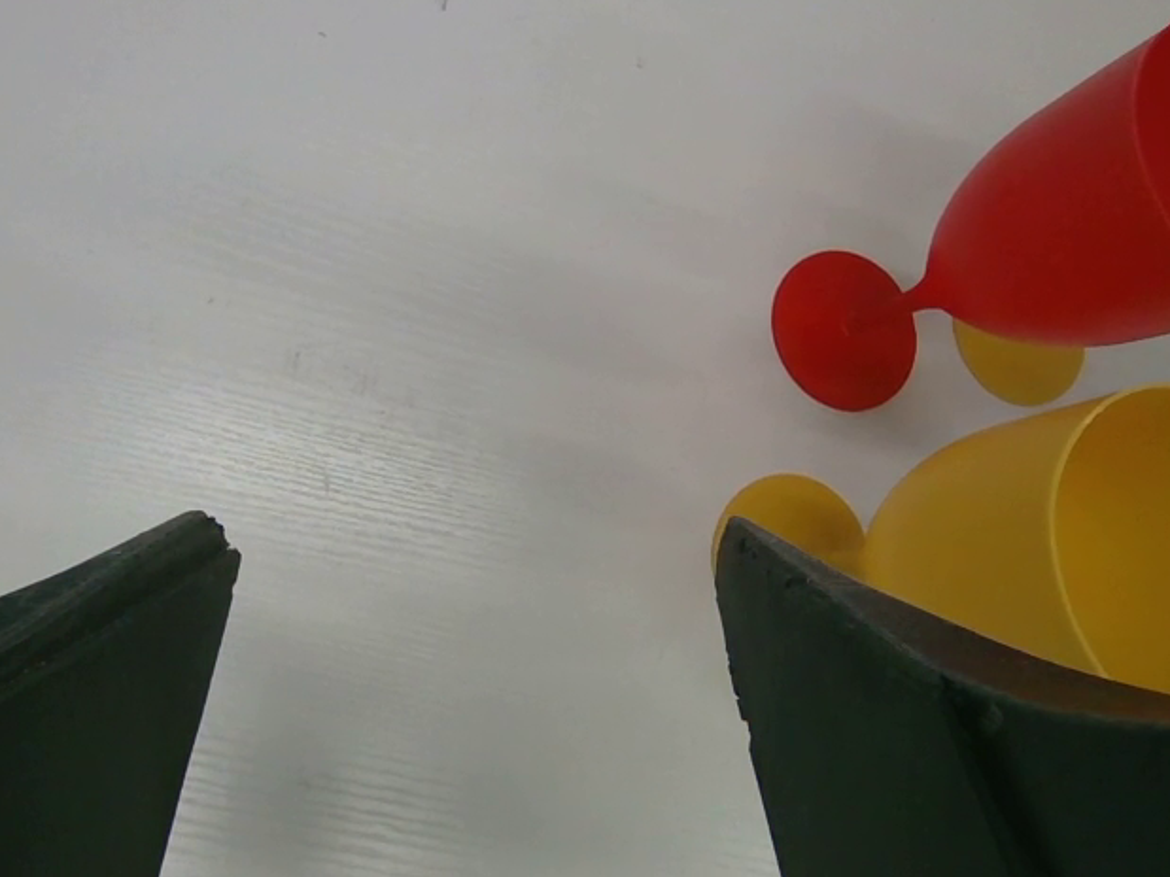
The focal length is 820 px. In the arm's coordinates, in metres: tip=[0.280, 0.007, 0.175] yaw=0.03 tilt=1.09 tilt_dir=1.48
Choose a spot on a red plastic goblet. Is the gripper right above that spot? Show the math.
Red plastic goblet: at (1110, 233)
Going straight down, the gripper lands at: (388, 559)
Error right in the image ≈ 0.175 m
Error up in the image ≈ 0.082 m
Image right, in the arm's axes = (cos(yaw), sin(yaw)) = (cos(0.03), sin(0.03)) = (1.000, 0.030)
Image up, in the arm's axes = (-sin(yaw), cos(yaw)) = (-0.030, 1.000)
Move = error right × image right + error up × image up = 0.175 × (1.000, 0.030) + 0.082 × (-0.030, 1.000) = (0.173, 0.087) m
Target = tip + move = (0.280, 0.007) + (0.173, 0.087) = (0.453, 0.094) m
Length of the move = √(0.173² + 0.087²) = 0.194 m
Lined up (within 0.02 m)? 0.194 ≥ 0.02, so no
